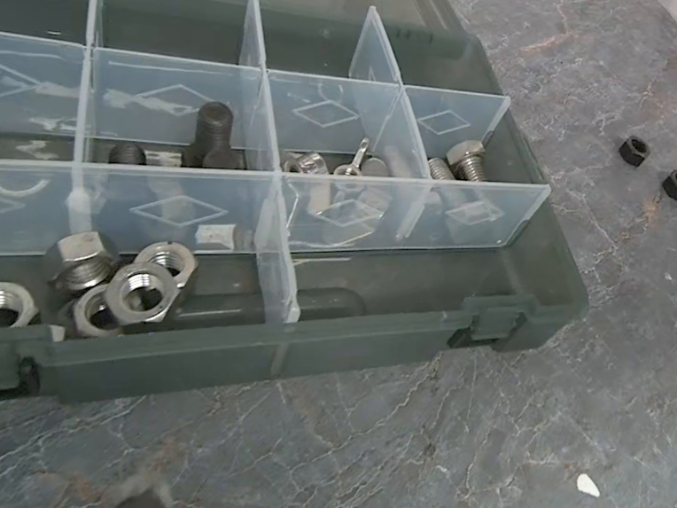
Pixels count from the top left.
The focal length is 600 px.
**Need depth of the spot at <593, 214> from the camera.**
That's 0.386 m.

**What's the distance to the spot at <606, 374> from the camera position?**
It's about 0.319 m away.

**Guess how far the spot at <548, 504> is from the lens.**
0.274 m or so.

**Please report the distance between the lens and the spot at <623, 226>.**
0.389 m.

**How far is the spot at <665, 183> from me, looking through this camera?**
That's 0.421 m.

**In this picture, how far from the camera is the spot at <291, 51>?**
Looks like 0.367 m.

